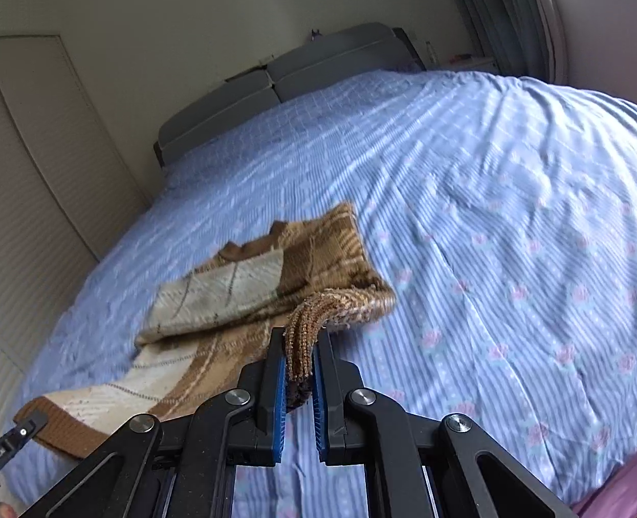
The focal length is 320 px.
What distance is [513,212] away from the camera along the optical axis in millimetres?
336

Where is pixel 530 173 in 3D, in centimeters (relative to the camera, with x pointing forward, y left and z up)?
(37.1, -31.1, 12.0)

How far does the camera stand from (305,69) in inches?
68.46

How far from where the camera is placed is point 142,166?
222.0cm

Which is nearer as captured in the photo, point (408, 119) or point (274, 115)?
point (408, 119)

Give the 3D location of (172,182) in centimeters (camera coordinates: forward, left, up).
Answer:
(158.5, 80.7, 42.4)

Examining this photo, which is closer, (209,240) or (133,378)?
(133,378)

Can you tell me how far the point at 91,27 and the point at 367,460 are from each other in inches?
120.09

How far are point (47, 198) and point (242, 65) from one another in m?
1.59

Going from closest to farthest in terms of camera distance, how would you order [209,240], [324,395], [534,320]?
[324,395], [534,320], [209,240]

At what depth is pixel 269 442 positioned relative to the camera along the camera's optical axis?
65 millimetres

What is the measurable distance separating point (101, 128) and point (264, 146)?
1787 mm

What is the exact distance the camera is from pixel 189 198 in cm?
110.7

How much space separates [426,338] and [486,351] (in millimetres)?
60

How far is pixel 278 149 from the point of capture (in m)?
1.03

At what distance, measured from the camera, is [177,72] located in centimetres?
187.1

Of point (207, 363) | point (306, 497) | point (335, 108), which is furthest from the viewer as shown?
point (335, 108)

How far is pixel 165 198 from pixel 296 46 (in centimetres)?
142.6

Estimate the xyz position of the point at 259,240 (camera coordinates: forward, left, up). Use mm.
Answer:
(495, 93, 29)

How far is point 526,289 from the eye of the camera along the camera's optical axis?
0.863ft

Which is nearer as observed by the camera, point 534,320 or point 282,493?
point 282,493

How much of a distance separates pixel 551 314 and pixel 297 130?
1210 millimetres

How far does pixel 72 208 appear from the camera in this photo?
1.51m
